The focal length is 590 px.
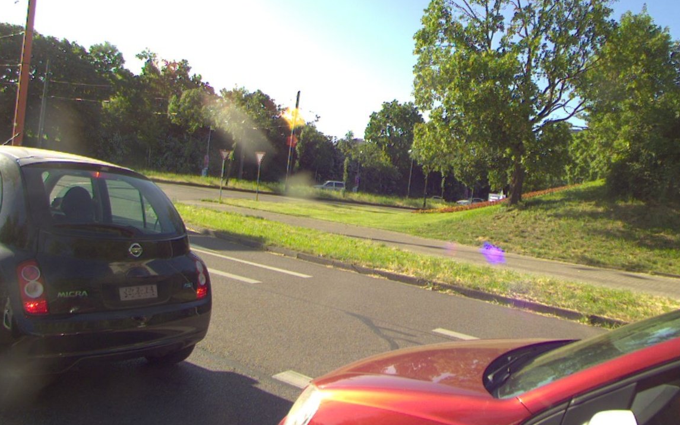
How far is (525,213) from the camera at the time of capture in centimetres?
2268

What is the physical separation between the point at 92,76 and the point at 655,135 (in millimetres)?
62696

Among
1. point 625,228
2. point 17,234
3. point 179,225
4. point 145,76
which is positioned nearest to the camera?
point 17,234

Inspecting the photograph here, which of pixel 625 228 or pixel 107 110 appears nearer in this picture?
pixel 625 228

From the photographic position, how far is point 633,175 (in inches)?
831

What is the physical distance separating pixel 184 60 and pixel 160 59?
3197mm

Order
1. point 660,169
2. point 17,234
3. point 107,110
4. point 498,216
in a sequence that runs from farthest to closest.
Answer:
1. point 107,110
2. point 498,216
3. point 660,169
4. point 17,234

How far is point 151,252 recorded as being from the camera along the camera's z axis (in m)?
4.07

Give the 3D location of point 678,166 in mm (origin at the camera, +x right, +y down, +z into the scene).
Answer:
(11344, -1487, 19063)

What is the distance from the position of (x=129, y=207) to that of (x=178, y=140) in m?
74.6

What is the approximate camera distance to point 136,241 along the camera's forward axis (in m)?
3.98

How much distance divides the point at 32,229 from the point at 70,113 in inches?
2712

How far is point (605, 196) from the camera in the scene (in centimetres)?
2210

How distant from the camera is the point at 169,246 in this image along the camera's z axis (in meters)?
4.23

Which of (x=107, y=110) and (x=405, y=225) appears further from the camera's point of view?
(x=107, y=110)

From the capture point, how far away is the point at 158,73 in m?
75.6

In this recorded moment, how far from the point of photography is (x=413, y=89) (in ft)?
75.2

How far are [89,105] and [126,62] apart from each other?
46.8 feet

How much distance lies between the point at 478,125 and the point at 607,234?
585 cm

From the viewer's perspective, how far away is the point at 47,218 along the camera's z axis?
11.9 ft

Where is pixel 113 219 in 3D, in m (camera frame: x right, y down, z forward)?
(-1.48, 0.04, 3.92)

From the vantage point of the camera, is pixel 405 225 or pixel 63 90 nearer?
pixel 405 225

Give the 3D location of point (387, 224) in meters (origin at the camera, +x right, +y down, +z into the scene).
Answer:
(2.18, 0.51, 26.57)
